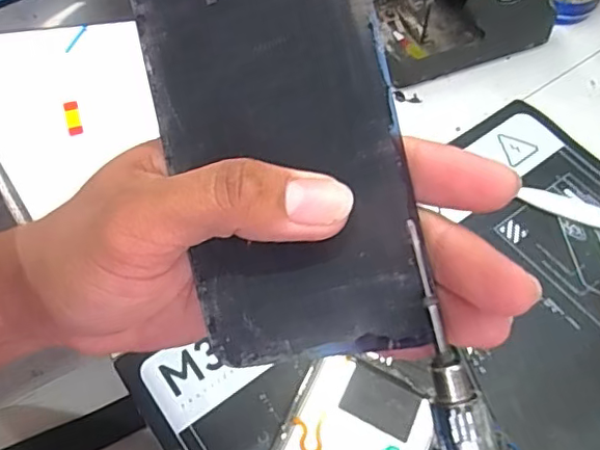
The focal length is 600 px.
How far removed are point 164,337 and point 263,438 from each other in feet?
0.39

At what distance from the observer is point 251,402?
325mm

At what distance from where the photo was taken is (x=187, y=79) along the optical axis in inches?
7.12

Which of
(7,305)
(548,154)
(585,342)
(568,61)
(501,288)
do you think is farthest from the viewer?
(568,61)

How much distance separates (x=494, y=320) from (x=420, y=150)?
50mm

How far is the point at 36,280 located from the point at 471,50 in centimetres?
37.2

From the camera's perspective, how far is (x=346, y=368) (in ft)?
1.08

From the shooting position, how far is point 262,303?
19.0 cm

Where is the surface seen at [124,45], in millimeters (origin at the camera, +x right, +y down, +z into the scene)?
(-149, -151, 481)

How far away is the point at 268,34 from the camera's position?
0.580 ft

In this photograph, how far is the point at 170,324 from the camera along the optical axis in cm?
22.1

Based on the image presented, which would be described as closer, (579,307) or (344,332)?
(344,332)

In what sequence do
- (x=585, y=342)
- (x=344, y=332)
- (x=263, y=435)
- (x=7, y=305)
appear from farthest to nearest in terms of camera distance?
(x=585, y=342), (x=263, y=435), (x=7, y=305), (x=344, y=332)

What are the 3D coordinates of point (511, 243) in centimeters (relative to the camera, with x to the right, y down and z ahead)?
(13.0, 1.1, 39.1)

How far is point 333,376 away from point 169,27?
8.33 inches

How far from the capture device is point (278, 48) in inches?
6.97

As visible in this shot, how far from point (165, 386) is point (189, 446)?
0.03 m

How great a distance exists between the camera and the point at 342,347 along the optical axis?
18.7cm

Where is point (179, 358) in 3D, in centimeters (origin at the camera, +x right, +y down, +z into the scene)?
(-6.9, 7.5, 33.5)

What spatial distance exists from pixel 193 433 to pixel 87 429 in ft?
0.72

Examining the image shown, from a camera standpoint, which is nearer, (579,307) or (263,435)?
(263,435)

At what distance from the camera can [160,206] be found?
165 mm
